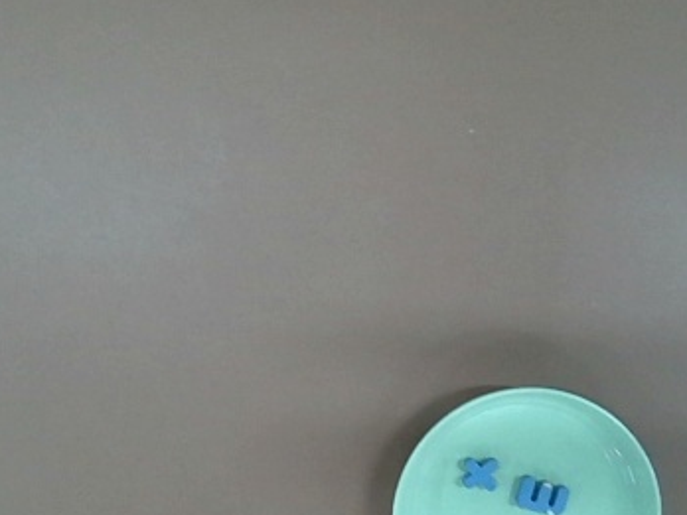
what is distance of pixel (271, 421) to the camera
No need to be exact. It's 0.57 m away.
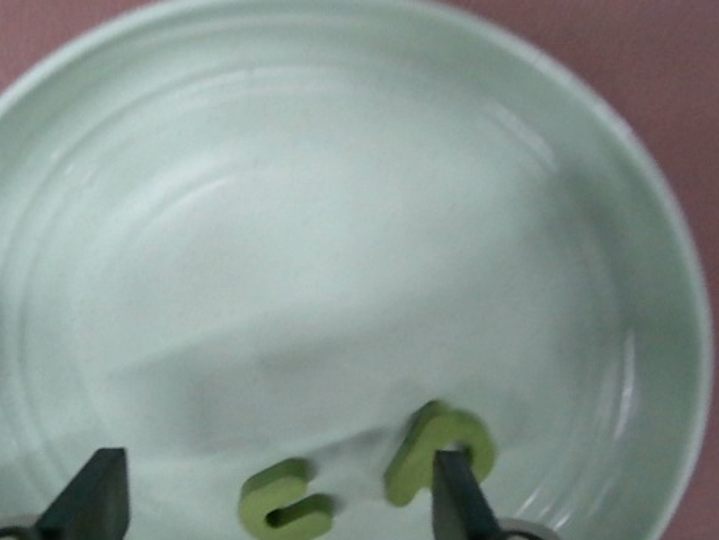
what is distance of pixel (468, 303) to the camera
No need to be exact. It's 0.17 m away.
